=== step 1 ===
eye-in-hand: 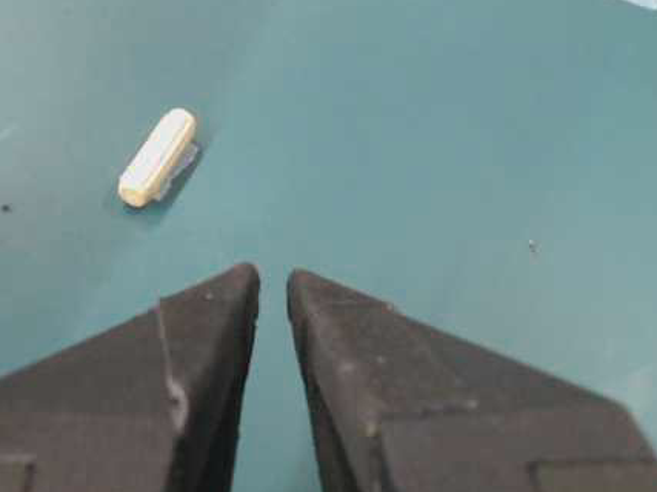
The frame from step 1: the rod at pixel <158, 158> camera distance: 21.1 cm
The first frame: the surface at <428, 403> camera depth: 9.6 cm
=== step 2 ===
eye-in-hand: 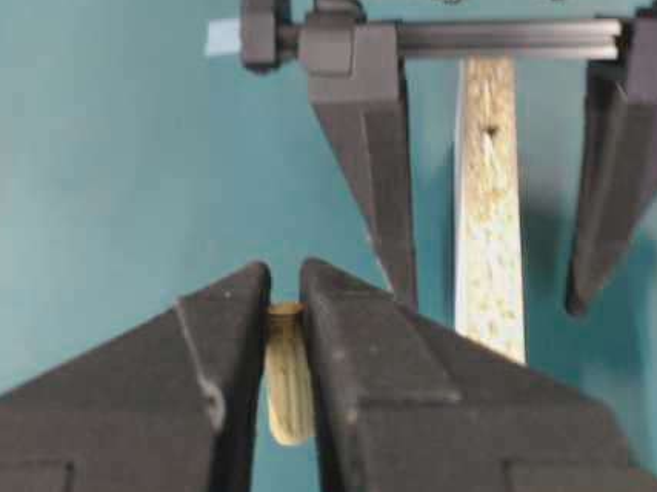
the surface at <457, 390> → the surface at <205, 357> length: 2.8 cm
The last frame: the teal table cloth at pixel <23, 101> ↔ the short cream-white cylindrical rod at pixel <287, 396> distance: 27.7 cm
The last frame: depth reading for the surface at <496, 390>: 9.7 cm
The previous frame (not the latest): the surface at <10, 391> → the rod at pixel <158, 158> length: 11.9 cm
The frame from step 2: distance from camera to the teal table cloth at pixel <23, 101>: 39.2 cm
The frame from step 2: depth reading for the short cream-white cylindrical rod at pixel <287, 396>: 15.2 cm
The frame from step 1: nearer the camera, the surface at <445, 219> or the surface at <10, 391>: The surface at <10, 391>
